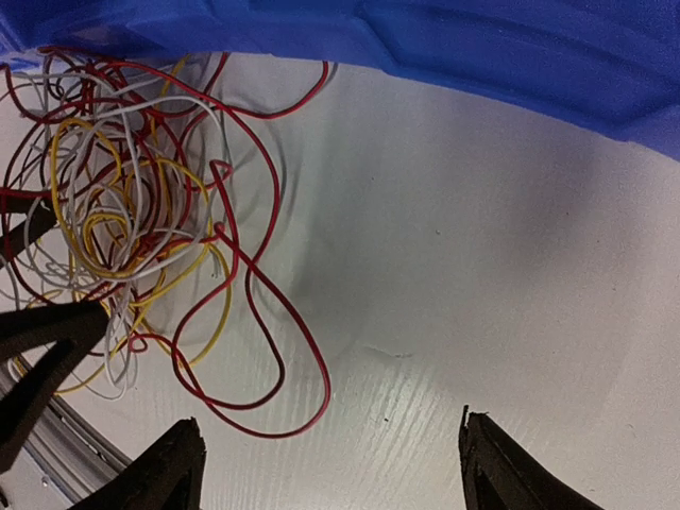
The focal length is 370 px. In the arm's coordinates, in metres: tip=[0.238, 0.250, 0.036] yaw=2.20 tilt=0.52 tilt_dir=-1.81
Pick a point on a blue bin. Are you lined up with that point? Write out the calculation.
Blue bin: pixel (593, 64)
Going straight down, the gripper lands at: (368, 383)
Offset right in the picture ≈ 0.062 m
Offset up in the picture ≈ 0.092 m
Picture right, in the arm's axes = (cos(yaw), sin(yaw)) = (cos(2.20), sin(2.20)) = (-0.589, 0.808)
Picture up, in the arm's axes = (-sin(yaw), cos(yaw)) = (-0.808, -0.589)
Move = offset right × picture right + offset up × picture up = 0.062 × (-0.589, 0.808) + 0.092 × (-0.808, -0.589) = (-0.111, -0.004) m
Goal = tip + move = (0.238, 0.250) + (-0.111, -0.004) = (0.127, 0.246) m
Length of the move = √((-0.111)² + (-0.004)²) = 0.111 m
Lined up (within 0.02 m)? 0.111 ≥ 0.02, so no
